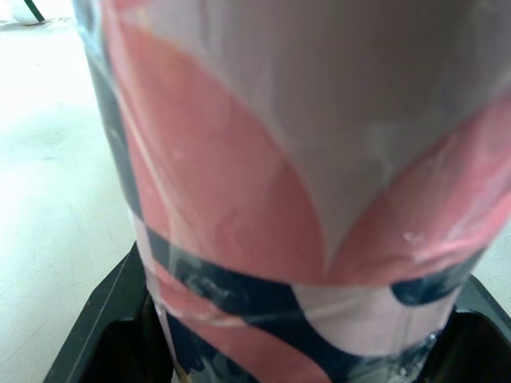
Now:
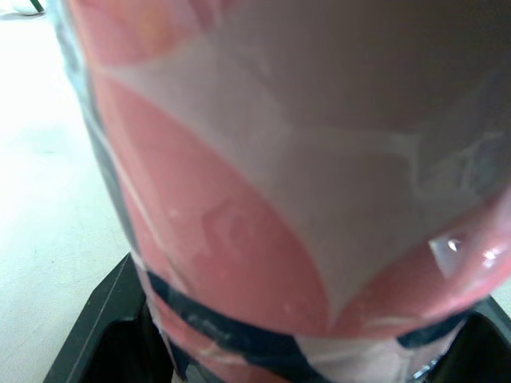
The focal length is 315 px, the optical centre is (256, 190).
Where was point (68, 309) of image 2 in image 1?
[66, 312]
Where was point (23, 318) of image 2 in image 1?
[22, 321]
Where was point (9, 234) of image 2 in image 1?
[9, 240]
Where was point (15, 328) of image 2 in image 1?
[14, 331]
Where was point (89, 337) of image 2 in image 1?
on the gripper
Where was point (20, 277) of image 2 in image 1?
[19, 281]
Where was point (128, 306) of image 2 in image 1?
on the gripper
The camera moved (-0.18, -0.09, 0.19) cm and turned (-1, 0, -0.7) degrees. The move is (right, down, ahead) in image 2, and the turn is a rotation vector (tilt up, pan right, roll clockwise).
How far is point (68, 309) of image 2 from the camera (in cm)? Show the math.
In image 1: (66, 312)
Lens distortion: small
Without the rotation = (66, 312) rotated by (1, 0, 0.7) degrees = (66, 303)
Parallax in y = 303 - 309 = -6 px, too small to triangulate
Depth by eye ≈ 8.6 cm
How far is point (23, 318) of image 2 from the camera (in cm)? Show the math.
In image 1: (22, 321)
Lens distortion: small
Without the rotation = (22, 321) rotated by (1, 0, 0.7) degrees = (22, 312)
Parallax in y = 312 - 318 = -6 px, too small to triangulate
Depth by eye ≈ 8.4 cm
